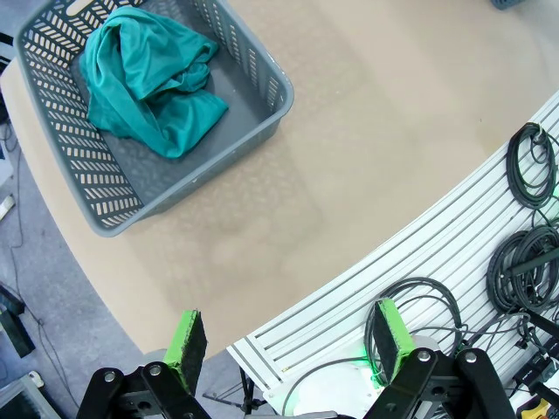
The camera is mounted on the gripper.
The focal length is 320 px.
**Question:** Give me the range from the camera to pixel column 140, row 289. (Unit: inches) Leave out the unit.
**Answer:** 15.4

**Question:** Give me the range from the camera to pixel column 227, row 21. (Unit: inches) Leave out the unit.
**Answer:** 10.7

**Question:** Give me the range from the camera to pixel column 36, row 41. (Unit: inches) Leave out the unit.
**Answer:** 10.9

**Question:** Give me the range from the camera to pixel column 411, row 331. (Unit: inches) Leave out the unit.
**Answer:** 21.5

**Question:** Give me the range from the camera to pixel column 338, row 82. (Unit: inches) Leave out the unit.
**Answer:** 14.9

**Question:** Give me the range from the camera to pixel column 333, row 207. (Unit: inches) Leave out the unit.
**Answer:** 15.3

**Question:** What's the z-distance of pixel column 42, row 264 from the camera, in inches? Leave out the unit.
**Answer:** 50.2

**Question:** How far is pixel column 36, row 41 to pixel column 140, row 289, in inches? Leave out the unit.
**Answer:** 14.5

